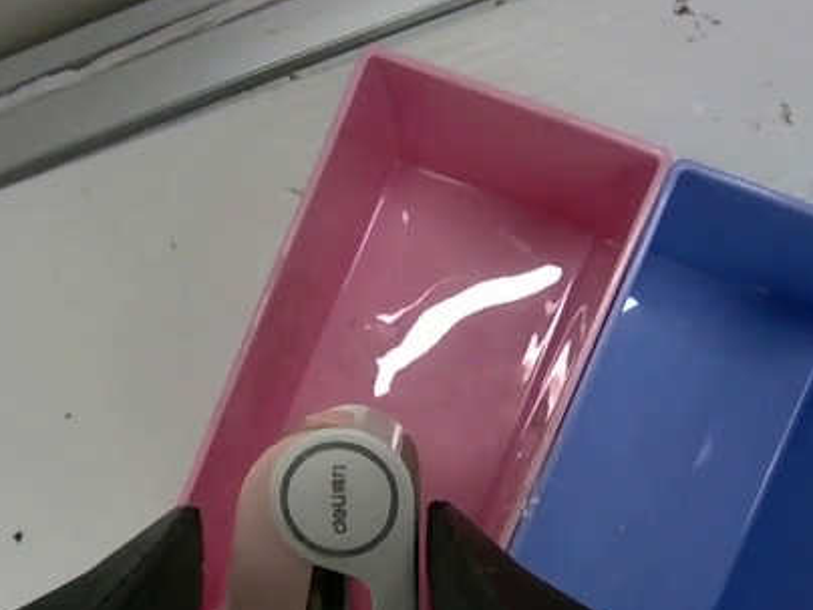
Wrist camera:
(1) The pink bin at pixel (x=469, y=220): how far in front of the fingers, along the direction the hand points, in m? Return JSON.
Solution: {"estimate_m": 0.122}
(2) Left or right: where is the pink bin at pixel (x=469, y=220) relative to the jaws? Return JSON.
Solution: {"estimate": "right"}
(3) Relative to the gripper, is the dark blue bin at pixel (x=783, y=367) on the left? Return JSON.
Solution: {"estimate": false}
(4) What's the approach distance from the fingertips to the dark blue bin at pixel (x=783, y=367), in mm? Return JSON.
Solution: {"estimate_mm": 78}
